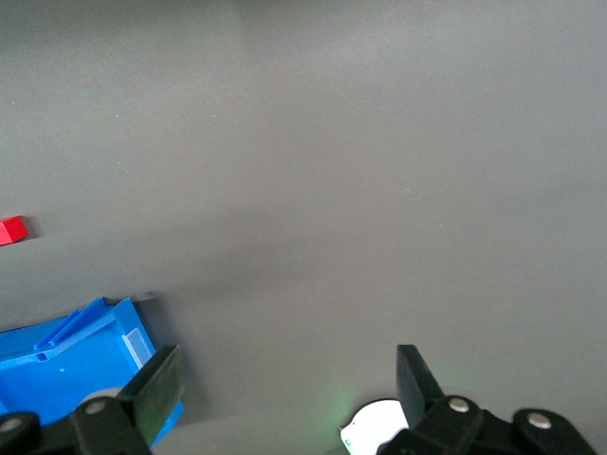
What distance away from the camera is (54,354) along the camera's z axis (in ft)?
1.69

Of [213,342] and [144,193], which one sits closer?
[144,193]

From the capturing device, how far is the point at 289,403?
73.9cm

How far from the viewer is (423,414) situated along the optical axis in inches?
4.43

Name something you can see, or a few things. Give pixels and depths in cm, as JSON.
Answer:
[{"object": "red cube", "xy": [11, 230], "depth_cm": 57.9}]

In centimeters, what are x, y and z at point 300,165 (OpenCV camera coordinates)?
(-0.9, -9.9, 57.1)

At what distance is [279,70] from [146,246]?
357 mm

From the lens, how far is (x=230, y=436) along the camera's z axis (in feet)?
2.53

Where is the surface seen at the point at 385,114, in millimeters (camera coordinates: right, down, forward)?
(118, -171, 545)

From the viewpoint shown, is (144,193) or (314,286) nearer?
(144,193)

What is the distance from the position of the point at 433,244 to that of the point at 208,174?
388 mm

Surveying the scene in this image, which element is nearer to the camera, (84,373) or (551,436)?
(551,436)

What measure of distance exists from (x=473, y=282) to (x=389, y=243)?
0.569ft

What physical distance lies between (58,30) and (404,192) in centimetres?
55.0

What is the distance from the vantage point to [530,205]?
1.958 ft

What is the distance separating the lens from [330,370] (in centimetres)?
71.0

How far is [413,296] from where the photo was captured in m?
0.66

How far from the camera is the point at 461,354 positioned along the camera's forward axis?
2.299 feet
